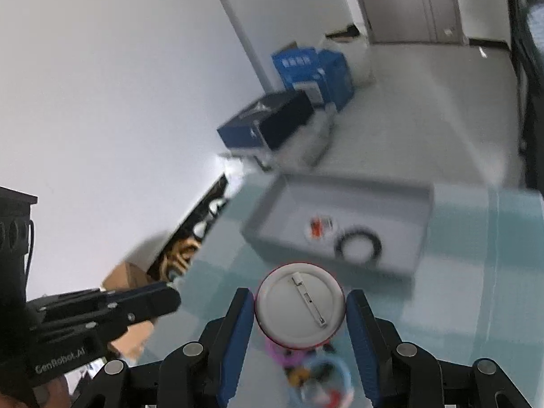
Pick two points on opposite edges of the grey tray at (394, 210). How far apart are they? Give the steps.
Actual span ≈ 19.4 cm
Edge pixels: (250, 215), (425, 235)
Apparent span = sqrt((425 - 250)^2 + (235 - 215)^2) = 176 px
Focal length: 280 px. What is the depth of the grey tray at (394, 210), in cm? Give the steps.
Distance from the camera = focal length * actual span / apparent span = 280 * 19.4 / 176 = 30.9 cm
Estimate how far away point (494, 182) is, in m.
0.766
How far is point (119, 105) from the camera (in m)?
0.743
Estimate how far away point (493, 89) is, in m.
1.097
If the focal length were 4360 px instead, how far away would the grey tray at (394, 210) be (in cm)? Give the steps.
Distance from the camera = focal length * actual span / apparent span = 4360 * 19.4 / 176 = 480.6 cm
